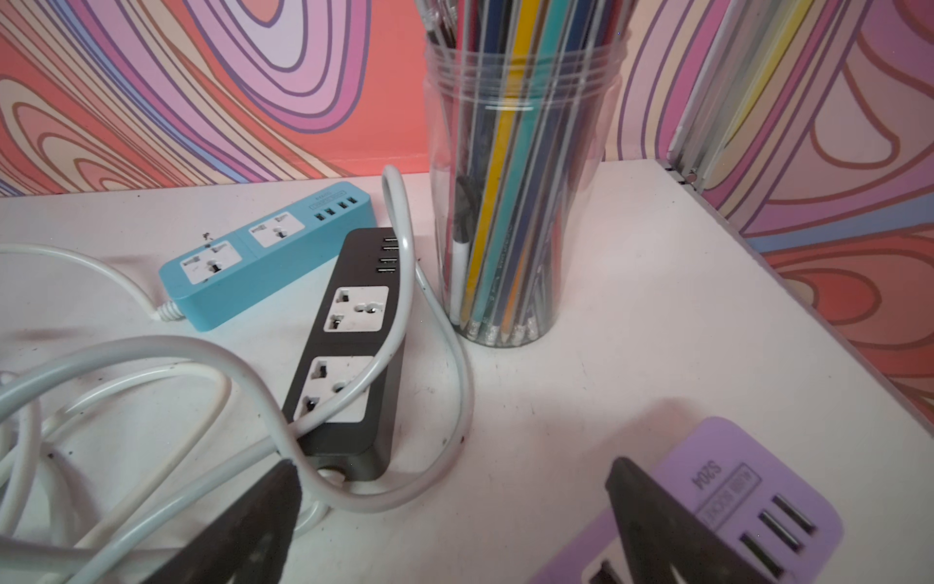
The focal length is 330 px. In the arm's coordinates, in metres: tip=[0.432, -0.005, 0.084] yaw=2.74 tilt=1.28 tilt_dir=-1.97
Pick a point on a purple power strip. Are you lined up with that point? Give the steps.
Purple power strip: pixel (725, 477)
Spot straight below the gripper: (455, 541)
Offset right in the picture ≈ 0.104 m
Offset up in the picture ≈ 0.013 m
Picture right, in the arm's axes = (cos(yaw), sin(yaw)) = (cos(2.74), sin(2.74)) = (-0.920, 0.391)
Picture up, in the arm's axes = (-sin(yaw), cos(yaw)) = (-0.391, -0.920)
Move = offset right × picture right + offset up × picture up = 0.104 × (-0.920, 0.391) + 0.013 × (-0.391, -0.920) = (-0.101, 0.029) m
Goal = tip + move = (0.432, -0.005) + (-0.101, 0.029) = (0.331, 0.024) m
Length of the move = √((-0.101)² + 0.029²) = 0.105 m
Lined up (within 0.02 m)? 0.105 ≥ 0.02, so no
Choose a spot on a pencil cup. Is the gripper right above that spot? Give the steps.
Pencil cup: pixel (520, 114)
Spot straight below the gripper: (455, 541)
Offset right in the picture ≈ 0.025 m
Offset up in the picture ≈ 0.094 m
Picture right, in the arm's axes = (cos(yaw), sin(yaw)) = (cos(2.74), sin(2.74)) = (-0.920, 0.391)
Picture up, in the arm's axes = (-sin(yaw), cos(yaw)) = (-0.391, -0.920)
Move = offset right × picture right + offset up × picture up = 0.025 × (-0.920, 0.391) + 0.094 × (-0.391, -0.920) = (-0.060, -0.077) m
Goal = tip + move = (0.432, -0.005) + (-0.060, -0.077) = (0.372, -0.082) m
Length of the move = √((-0.060)² + (-0.077)²) = 0.098 m
Lined up (within 0.02 m)? 0.098 ≥ 0.02, so no
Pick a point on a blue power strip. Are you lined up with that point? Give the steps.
Blue power strip: pixel (219, 278)
Spot straight below the gripper: (455, 541)
Offset right in the picture ≈ -0.164 m
Offset up in the picture ≈ 0.136 m
Picture right, in the arm's axes = (cos(yaw), sin(yaw)) = (cos(2.74), sin(2.74)) = (-0.920, 0.391)
Picture up, in the arm's axes = (-sin(yaw), cos(yaw)) = (-0.391, -0.920)
Move = offset right × picture right + offset up × picture up = -0.164 × (-0.920, 0.391) + 0.136 × (-0.391, -0.920) = (0.098, -0.189) m
Goal = tip + move = (0.432, -0.005) + (0.098, -0.189) = (0.530, -0.194) m
Length of the move = √(0.098² + (-0.189)²) = 0.213 m
Lined up (within 0.02 m)? 0.213 ≥ 0.02, so no
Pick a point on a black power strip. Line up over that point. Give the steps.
Black power strip: pixel (348, 445)
Spot straight below the gripper: (455, 541)
Offset right in the picture ≈ -0.048 m
Offset up in the picture ≈ 0.028 m
Picture right, in the arm's axes = (cos(yaw), sin(yaw)) = (cos(2.74), sin(2.74)) = (-0.920, 0.391)
Picture up, in the arm's axes = (-sin(yaw), cos(yaw)) = (-0.391, -0.920)
Move = offset right × picture right + offset up × picture up = -0.048 × (-0.920, 0.391) + 0.028 × (-0.391, -0.920) = (0.033, -0.045) m
Goal = tip + move = (0.432, -0.005) + (0.033, -0.045) = (0.465, -0.050) m
Length of the move = √(0.033² + (-0.045)²) = 0.056 m
Lined up to begin with (within 0.02 m)? 0.056 ≥ 0.02, so no
